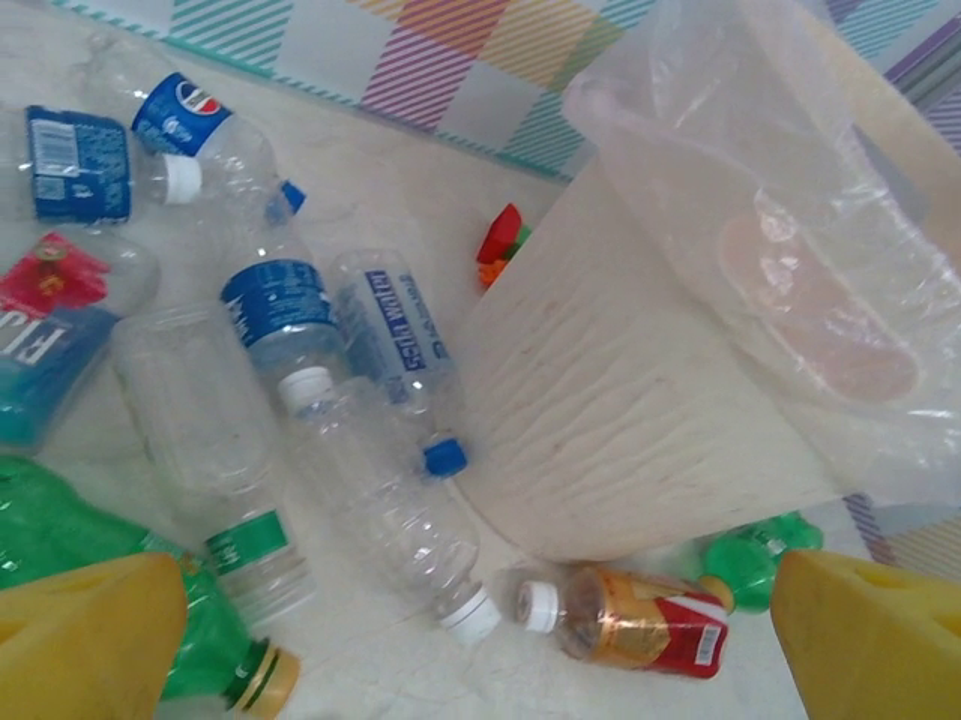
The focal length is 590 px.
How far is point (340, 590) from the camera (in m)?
0.334
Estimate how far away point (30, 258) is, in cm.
28.5
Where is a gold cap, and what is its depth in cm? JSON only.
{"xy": [268, 690], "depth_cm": 25.9}
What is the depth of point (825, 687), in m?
0.081
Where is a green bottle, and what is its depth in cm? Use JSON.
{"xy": [54, 533], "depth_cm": 23.5}
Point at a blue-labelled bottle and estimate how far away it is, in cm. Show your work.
Location: (395, 345)
Endpoints: (350, 251), (450, 474)
Span in pixels = sqrt((450 - 350)**2 + (474 - 251)**2) = 244 px
Physical span ~ 16.2 cm
Distance from the camera = focal length * physical span / span in pixels = 590 * 16.2 / 244 = 39.2 cm
